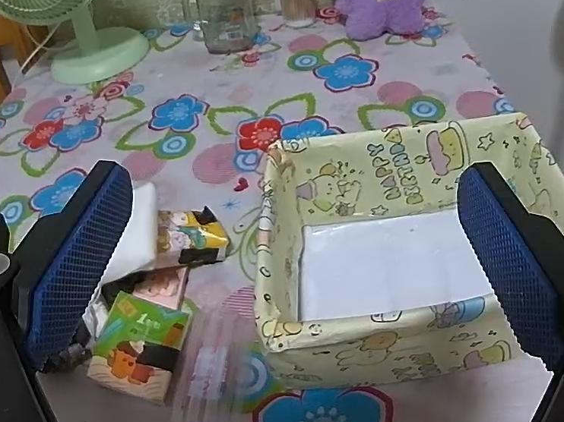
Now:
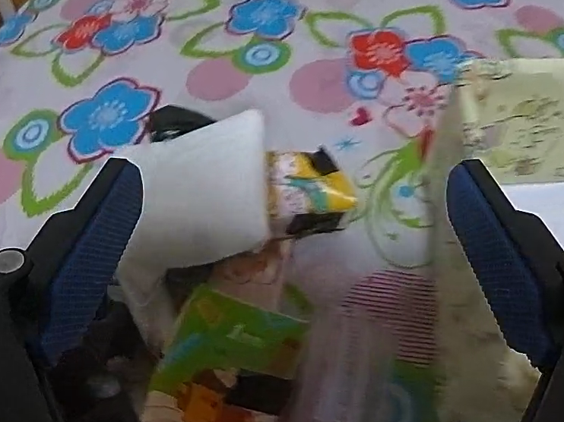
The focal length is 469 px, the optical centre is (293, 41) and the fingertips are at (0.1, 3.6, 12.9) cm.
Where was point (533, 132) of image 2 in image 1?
[339, 185]
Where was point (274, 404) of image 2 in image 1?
[168, 364]
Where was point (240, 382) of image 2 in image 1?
[145, 349]
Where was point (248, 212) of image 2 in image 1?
[139, 245]
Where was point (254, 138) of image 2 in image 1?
[147, 200]
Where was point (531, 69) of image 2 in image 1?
[322, 143]
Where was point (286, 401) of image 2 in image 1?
[176, 363]
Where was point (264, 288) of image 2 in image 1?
[167, 298]
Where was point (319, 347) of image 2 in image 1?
[198, 330]
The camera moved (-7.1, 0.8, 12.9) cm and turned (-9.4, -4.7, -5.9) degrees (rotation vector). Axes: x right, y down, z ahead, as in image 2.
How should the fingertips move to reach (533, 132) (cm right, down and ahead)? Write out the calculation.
Match in image 1: (339, 185)
Lens distortion: too large to triangulate
Depth by eye ≈ 21.9 cm
Right of the camera ≈ 12.5 cm
Down from the camera ≈ 4.8 cm
Offset = (right, down, depth) - fingertips = (12.5, 4.8, 21.9) - (0.1, 3.6, 12.9) = (12.4, 1.2, 9.0) cm
Would the fingertips close on that exact spot? no
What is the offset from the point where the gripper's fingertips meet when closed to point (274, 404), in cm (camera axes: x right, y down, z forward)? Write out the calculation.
Match in image 1: (168, 364)
Lens distortion: noticeable, but triangulation still works here
With the camera's turn undone = (168, 364) rotated by (9.4, 4.7, 5.9) degrees = (192, 246)
Shift in y = 246 - 404 = -158 px
Pixels from centre = 246 - 41 = 205 px
Depth = (focal length · move down - pixels from centre · move ahead) / shift = (469 · 0.8 - 205 · 12.9) / (-158) = (375.2 - 2644.5) / (-158) = -2269.3 / (-158) = 14.4 cm
Right of the camera ≈ -0.8 cm
Down from the camera ≈ 14.4 cm
Offset = (right, down, depth) - fingertips = (-0.8, 14.4, 14.4) - (0.1, 3.6, 12.9) = (-0.9, 10.8, 1.5) cm
Would the fingertips close on that exact spot? no
